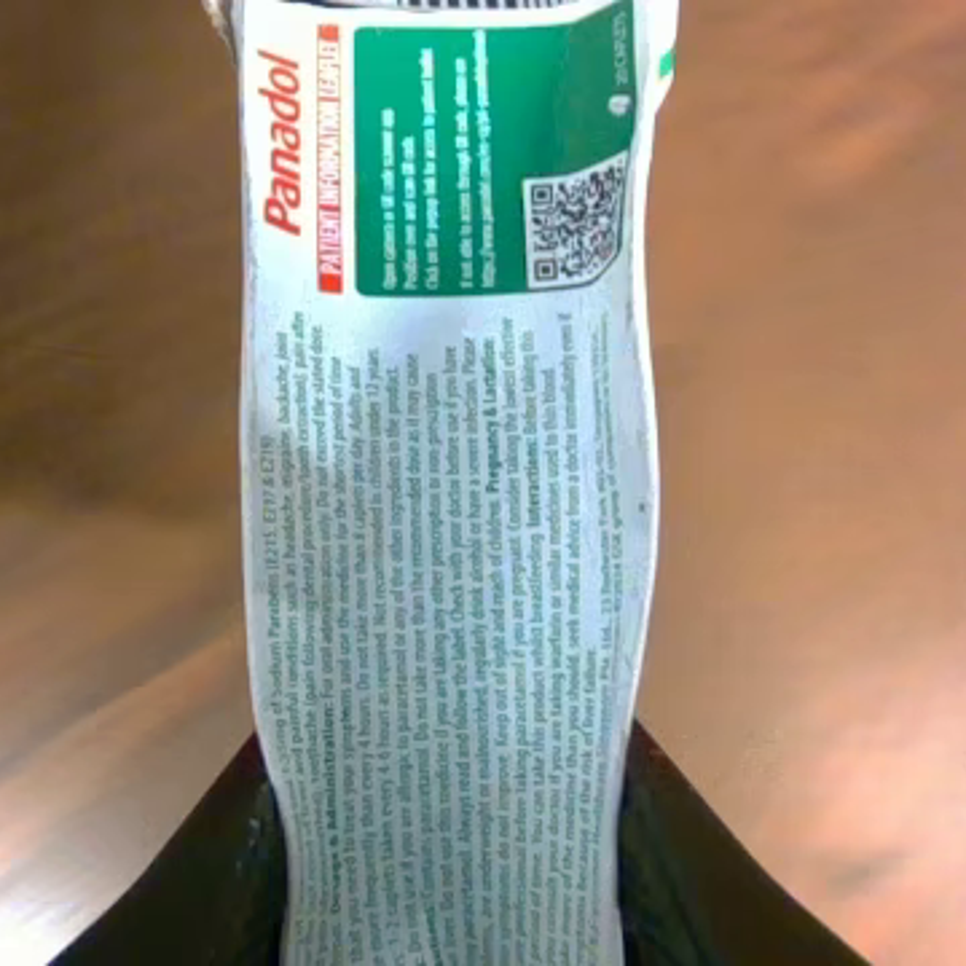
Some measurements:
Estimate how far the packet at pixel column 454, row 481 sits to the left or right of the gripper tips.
right: 0.2 centimeters
